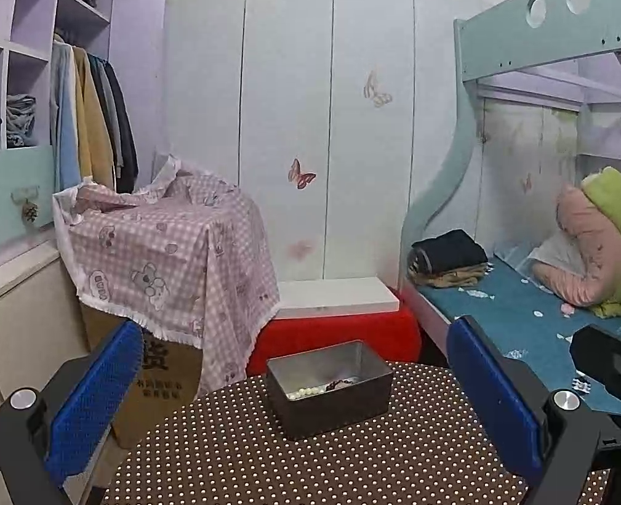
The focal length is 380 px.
[request] I'm trying to figure out if point 551,175 or point 63,131 is closer to the camera. Which?
[reply] point 63,131
[request] how far away is point 560,140 from the camera in this shot
[reply] 179 cm
[request] Check which of point 131,496 and point 65,21 is farther from the camera.
[reply] point 65,21
[request] Estimate the real-world distance between point 560,140 and point 63,131.
[reply] 240 cm
[request] Point 551,175 and point 505,193: distance?
[reply] 36 cm
[request] what is distance of point 306,431 to the camera
[reply] 43 cm
